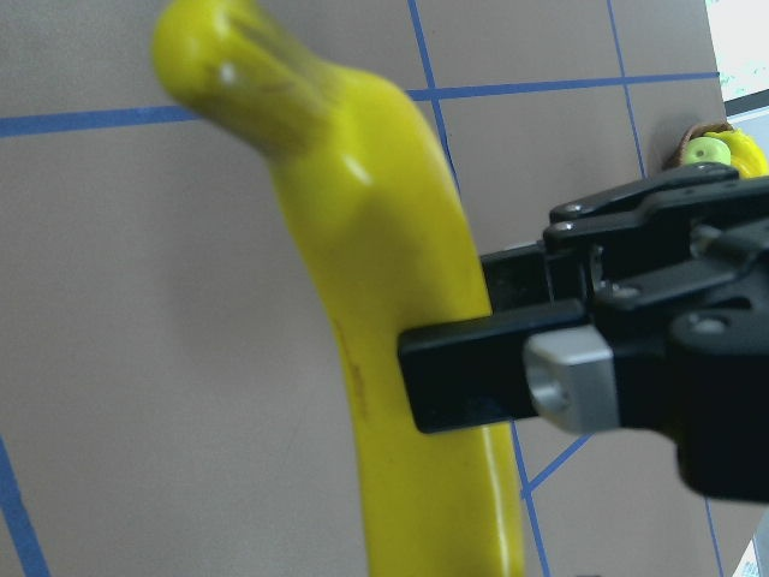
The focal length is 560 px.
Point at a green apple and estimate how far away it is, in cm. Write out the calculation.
Position in the image: (705, 149)
Edges: (685, 150), (729, 150)
Size in pixels = 729 - 685 = 44 px
Physical size ~ 6.1 cm
Distance = focal length * physical size / size in pixels = 560 * 6.1 / 44 = 77.6 cm
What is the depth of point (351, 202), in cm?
11.3
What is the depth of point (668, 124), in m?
0.86
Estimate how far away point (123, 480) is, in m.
0.32
